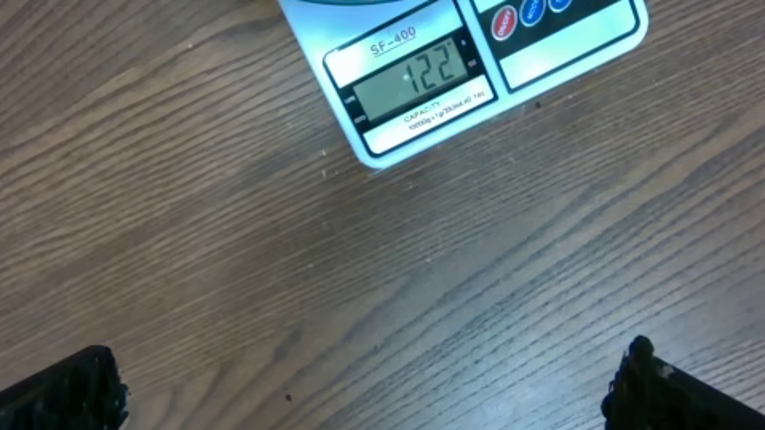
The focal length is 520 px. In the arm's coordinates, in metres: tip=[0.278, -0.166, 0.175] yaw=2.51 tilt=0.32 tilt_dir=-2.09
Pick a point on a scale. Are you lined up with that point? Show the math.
Scale: pixel (428, 61)
Spot straight below the gripper: (387, 206)
Error right in the image ≈ 0.019 m
Error up in the image ≈ 0.074 m
Image right, in the arm's axes = (cos(yaw), sin(yaw)) = (cos(2.51), sin(2.51)) = (-0.807, 0.590)
Image up, in the arm's axes = (-sin(yaw), cos(yaw)) = (-0.590, -0.807)
Move = error right × image right + error up × image up = 0.019 × (-0.807, 0.590) + 0.074 × (-0.590, -0.807) = (-0.059, -0.049) m
Target = tip + move = (0.278, -0.166) + (-0.059, -0.049) = (0.219, -0.215) m
Distance to move = √((-0.059)² + (-0.049)²) = 0.077 m
Lined up (within 0.02 m)? 0.077 ≥ 0.02, so no
